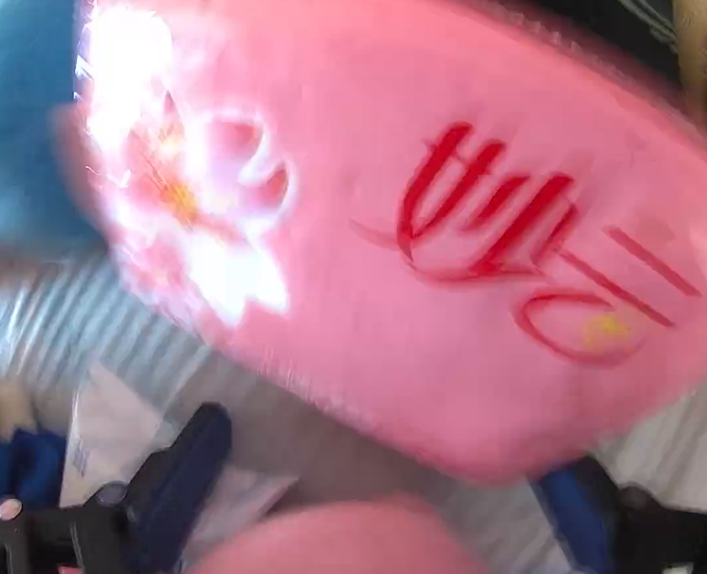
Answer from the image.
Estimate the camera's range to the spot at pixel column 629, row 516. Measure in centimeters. 6.3
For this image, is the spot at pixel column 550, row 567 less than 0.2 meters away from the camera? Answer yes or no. yes
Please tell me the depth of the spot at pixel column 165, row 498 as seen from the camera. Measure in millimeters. 78
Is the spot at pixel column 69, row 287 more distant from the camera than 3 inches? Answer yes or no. yes
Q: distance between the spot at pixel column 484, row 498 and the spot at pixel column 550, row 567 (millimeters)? 37
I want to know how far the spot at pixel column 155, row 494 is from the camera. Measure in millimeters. 77
